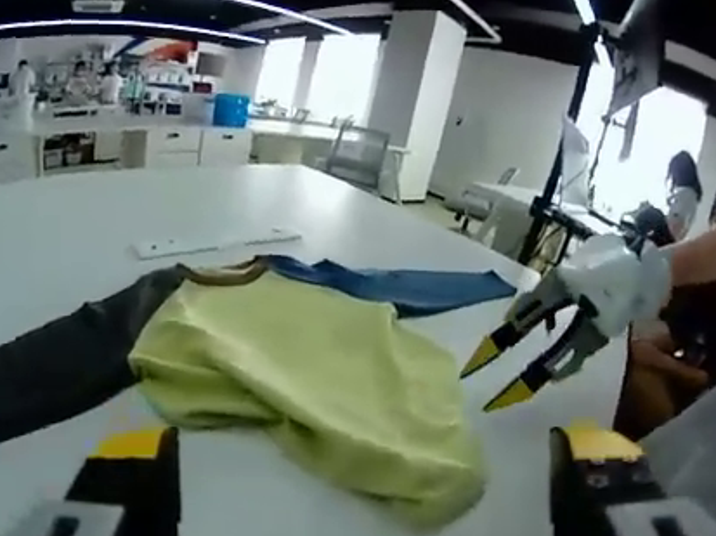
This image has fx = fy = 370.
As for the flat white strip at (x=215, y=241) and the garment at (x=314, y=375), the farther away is the flat white strip.
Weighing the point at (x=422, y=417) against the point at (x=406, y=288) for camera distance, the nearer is the point at (x=422, y=417).
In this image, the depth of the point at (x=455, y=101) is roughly four hundred eighty-six centimetres.
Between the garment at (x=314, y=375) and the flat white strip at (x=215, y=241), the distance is thirty-two centimetres.
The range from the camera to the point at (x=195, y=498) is nineteen centimetres.
